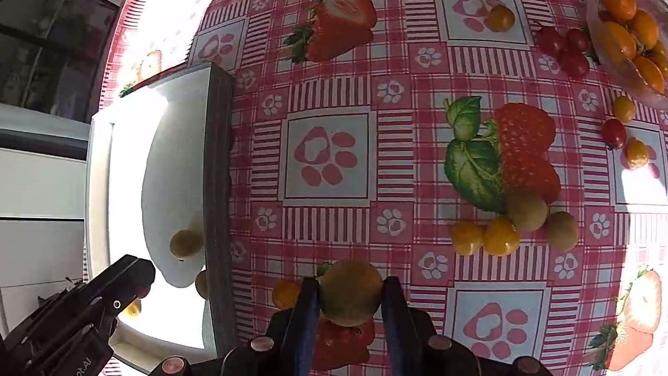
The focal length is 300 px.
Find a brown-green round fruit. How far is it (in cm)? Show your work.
Pixel: (349, 292)
Endpoints: (349, 260), (349, 327)
Apparent size = 327 - 260 = 67 px
True size ~ 2.7 cm
Depth = focal length * true size / apparent size = 300 * 2.7 / 67 = 12.1 cm
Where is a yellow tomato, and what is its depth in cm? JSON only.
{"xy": [286, 293], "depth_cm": 20.2}
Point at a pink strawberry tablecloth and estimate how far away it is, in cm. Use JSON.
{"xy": [327, 157], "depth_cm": 21.1}
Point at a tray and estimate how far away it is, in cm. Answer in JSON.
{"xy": [217, 151], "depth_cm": 21.7}
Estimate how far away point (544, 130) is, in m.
0.17
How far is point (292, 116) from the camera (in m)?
0.22
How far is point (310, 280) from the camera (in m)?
0.12
